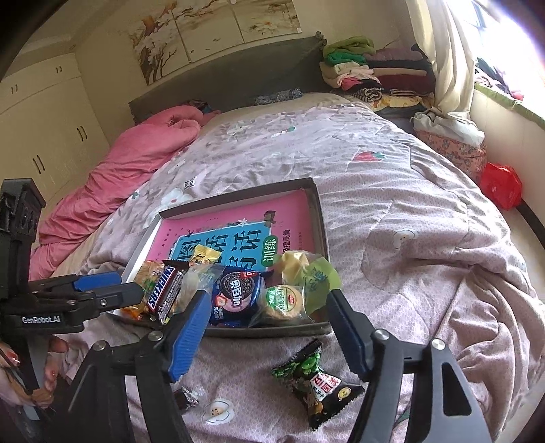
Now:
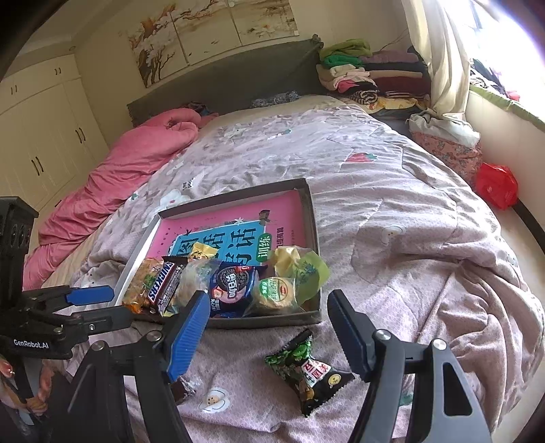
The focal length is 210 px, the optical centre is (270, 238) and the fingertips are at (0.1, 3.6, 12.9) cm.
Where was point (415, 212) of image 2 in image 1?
[427, 215]
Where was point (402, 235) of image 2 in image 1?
[414, 239]
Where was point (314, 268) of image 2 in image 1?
[324, 275]
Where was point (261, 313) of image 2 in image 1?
[268, 324]
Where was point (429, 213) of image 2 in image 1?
[440, 216]
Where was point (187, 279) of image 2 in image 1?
[189, 285]
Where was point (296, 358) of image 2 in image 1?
[305, 371]
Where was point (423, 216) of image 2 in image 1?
[435, 219]
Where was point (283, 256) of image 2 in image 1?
[291, 262]
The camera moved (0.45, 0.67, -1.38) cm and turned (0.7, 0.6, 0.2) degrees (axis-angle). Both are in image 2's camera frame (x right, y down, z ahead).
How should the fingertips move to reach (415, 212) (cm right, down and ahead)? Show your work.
Match in image 1: (427, 215)
Lens distortion: too large to triangulate
Depth ≈ 22.6 cm
Right of the camera ≈ 19.2 cm
Down from the camera ≈ -3.5 cm
From the fingertips = (right, down, depth) − fingertips = (19.2, -3.5, 22.6) − (0.1, 3.6, 12.9) = (19.1, -7.1, 9.7) cm
Would closing now pinch that exact spot? no
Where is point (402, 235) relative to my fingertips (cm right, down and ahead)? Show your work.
Match in image 1: (414, 239)
Lens distortion: too large to triangulate
Depth ≈ 20.8 cm
Right of the camera ≈ 15.3 cm
Down from the camera ≈ -0.4 cm
From the fingertips = (right, down, depth) − fingertips = (15.3, -0.4, 20.8) − (0.1, 3.6, 12.9) = (15.2, -4.0, 7.9) cm
Would closing now pinch that exact spot? no
